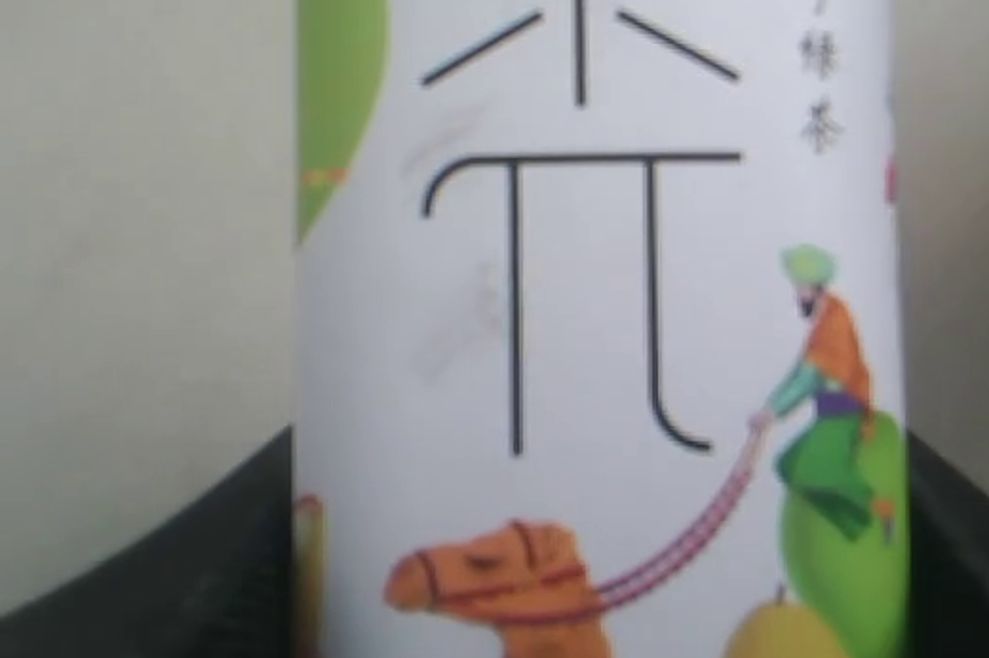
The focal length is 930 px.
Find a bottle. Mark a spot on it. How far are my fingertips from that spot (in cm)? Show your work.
Where the fingertips would meet: at (616, 465), depth ≈ 12.0 cm
Bottle: at (600, 449), depth ≈ 7.8 cm
Ahead = object depth - fingertip depth = 7.8 - 12.0 = -4.2 cm
Right of the fingertips ≈ -0.2 cm
Down from the fingertips ≈ -1.2 cm
Distance = √(ahead² + right² + down²) = √((-4.2)² + (-0.2)² + (-1.2)²) = 4.4 cm
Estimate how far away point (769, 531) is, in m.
0.08
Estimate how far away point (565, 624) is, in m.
0.08
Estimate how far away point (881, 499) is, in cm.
8.5
